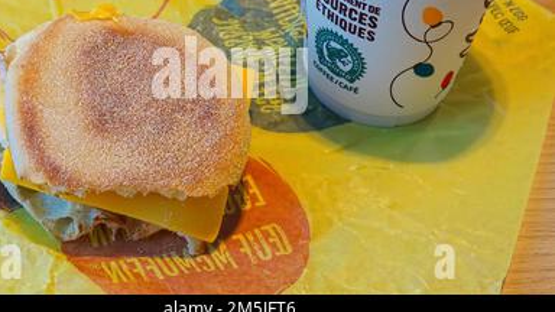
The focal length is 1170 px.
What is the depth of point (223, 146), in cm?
44.1
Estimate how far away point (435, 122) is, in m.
0.502
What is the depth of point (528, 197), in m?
0.470
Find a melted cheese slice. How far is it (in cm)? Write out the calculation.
Location: (145, 207)
Edge pixels: (0, 175), (220, 221)
Size in the image = √((220 − 0)² + (221 − 175)²) = 225 px
Physical size ≈ 8.4 cm
Distance = focal length × physical size / size in the image = 1170 × 8.4 / 225 = 43.7 cm
